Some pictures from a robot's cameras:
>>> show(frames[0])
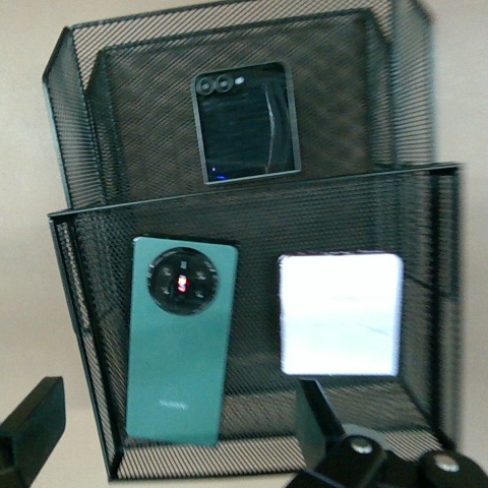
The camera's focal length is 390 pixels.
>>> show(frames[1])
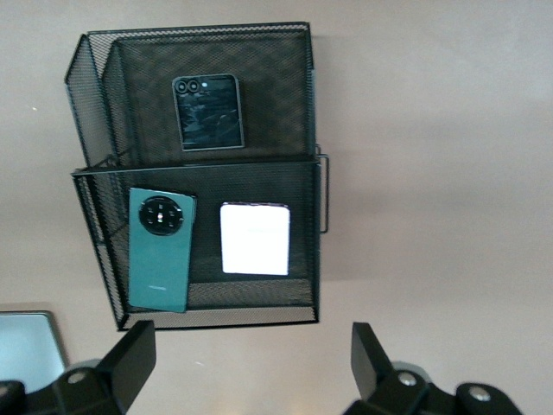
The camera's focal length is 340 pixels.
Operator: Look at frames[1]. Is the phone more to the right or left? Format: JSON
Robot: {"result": "left"}
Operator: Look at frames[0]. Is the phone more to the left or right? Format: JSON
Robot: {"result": "right"}
